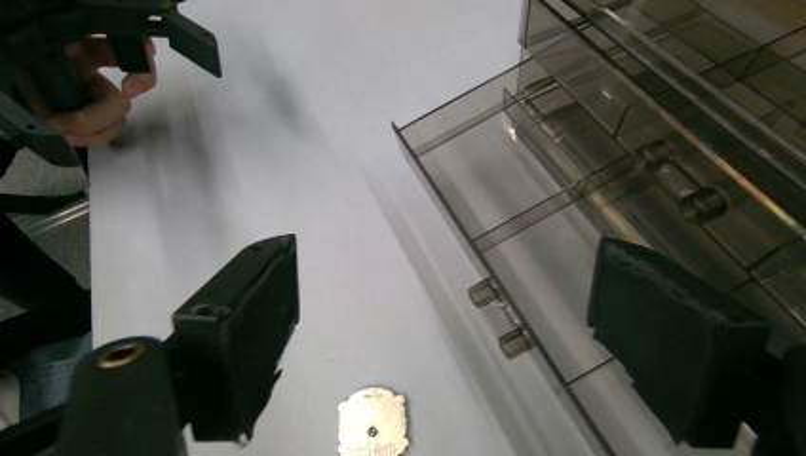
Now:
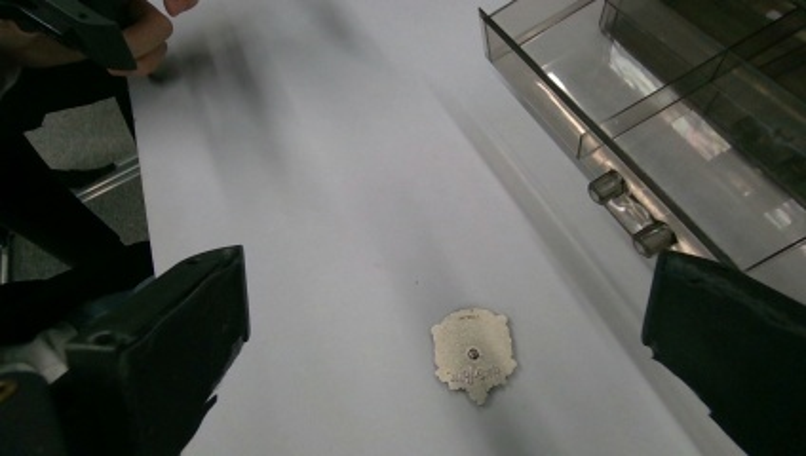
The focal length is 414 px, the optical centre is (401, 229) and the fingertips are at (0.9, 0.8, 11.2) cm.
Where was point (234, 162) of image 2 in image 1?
[179, 232]
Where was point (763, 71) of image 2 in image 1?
[613, 193]
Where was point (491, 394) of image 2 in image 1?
out of view
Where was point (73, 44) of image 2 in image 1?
[22, 144]
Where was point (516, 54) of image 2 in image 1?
[416, 163]
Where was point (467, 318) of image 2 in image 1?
[371, 397]
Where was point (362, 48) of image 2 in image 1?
[305, 128]
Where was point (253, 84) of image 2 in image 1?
[204, 157]
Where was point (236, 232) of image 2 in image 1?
[172, 299]
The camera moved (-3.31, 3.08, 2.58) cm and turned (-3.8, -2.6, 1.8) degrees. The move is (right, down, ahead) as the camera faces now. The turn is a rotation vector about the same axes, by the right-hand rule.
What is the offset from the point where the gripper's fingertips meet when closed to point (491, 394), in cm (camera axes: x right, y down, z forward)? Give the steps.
In image 1: out of view, so can't triangulate
Depth ≈ 17.3 cm
Right of the camera = (x - centre x) × depth / focal length = (491 - 401) × 17.3 / 414 = 3.8 cm
Down from the camera = (y - centre y) × depth / focal length = (394 - 229) × 17.3 / 414 = 6.9 cm
Offset = (right, down, depth) - fingertips = (3.8, 6.9, 17.3) - (0.9, 0.8, 11.2) = (2.9, 6.1, 6.1) cm
Between the fingers? no
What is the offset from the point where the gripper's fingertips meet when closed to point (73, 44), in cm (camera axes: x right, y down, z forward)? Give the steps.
In image 1: (22, 144)
Lens distortion: small
Corrected for the turn = (22, 144) rotated by (3.8, 2.6, -1.8) degrees = (47, 130)
Parallax in y = 130 - 44 = 86 px
Pixels from centre = 130 - 229 = -99 px
Depth = (focal length × move down - pixels from centre × move ahead) / parallax = (414 × 3.08 - (-99) × 2.58) / 86 = (1275.12 - (-255.42)) / 86 = 1530.54 / 86 = 17.8 cm
Right of the camera ≈ -14.2 cm
Down from the camera ≈ -8.1 cm
Offset = (right, down, depth) - fingertips = (-14.2, -8.1, 17.8) - (0.9, 0.8, 11.2) = (-15.1, -8.9, 6.6) cm
Between the fingers? no
